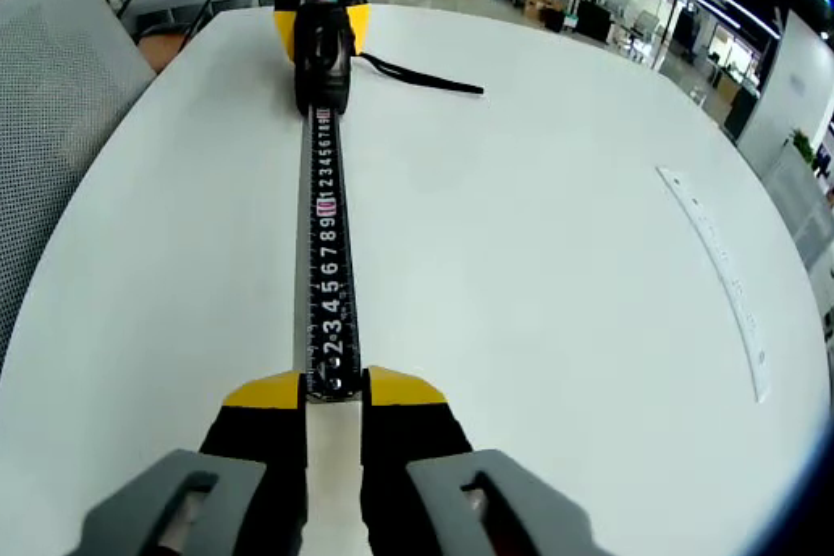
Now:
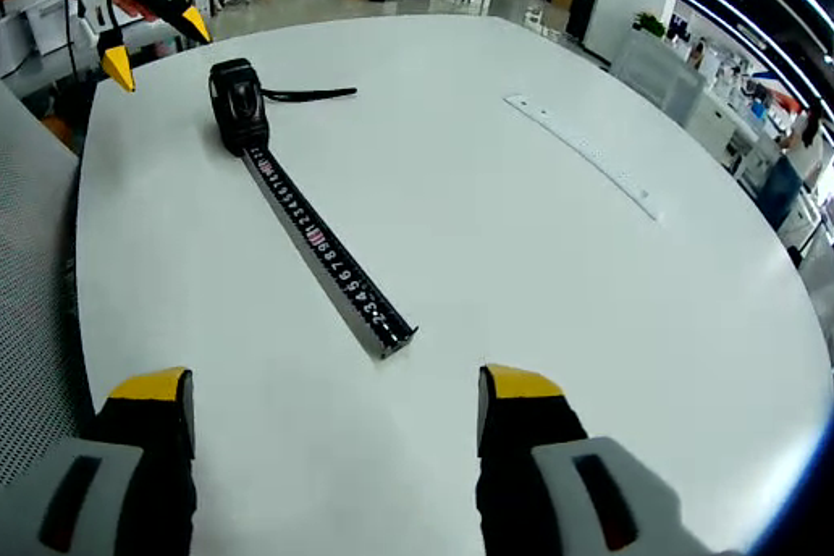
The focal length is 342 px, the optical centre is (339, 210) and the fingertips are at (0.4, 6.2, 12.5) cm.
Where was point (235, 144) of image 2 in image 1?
[304, 98]
